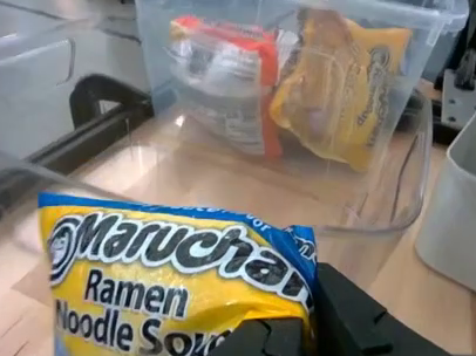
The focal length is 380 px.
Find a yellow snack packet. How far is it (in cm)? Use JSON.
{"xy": [328, 104], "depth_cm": 29.4}
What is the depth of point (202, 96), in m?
0.33
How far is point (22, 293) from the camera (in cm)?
21.9
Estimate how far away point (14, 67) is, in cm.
22.5
